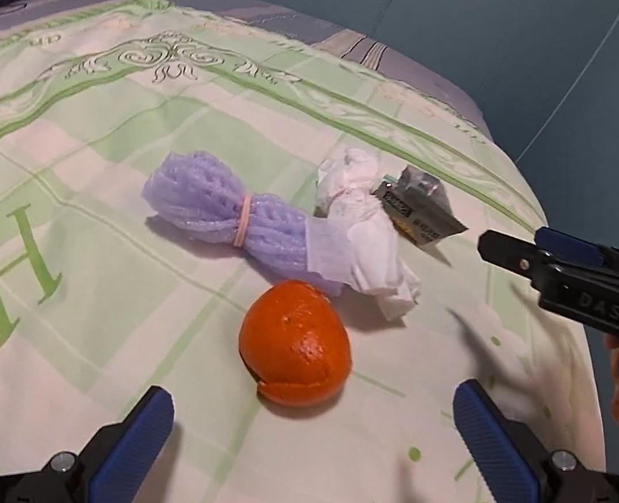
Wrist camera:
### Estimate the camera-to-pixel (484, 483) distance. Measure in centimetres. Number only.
14.2

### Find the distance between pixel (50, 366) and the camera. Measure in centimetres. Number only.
11.6

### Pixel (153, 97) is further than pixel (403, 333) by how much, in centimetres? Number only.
10.1

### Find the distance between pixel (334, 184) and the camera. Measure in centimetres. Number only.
23.6

